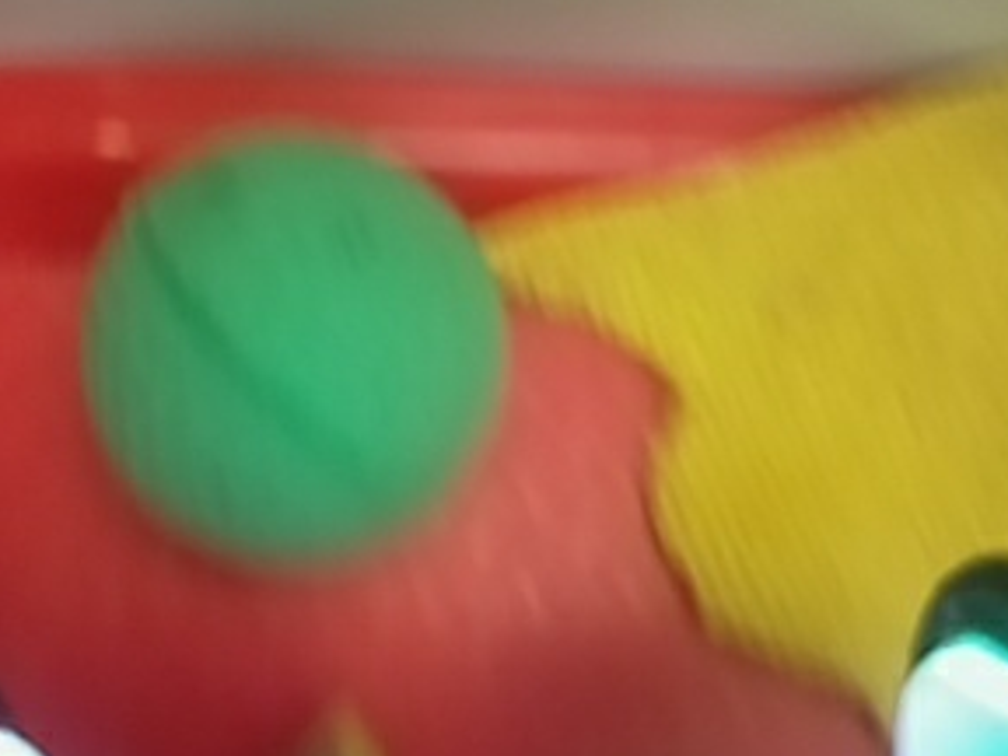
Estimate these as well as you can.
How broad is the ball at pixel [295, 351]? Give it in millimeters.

Approximately 38 mm.

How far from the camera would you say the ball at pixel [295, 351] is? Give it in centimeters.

It's roughly 9.7 cm from the lens.

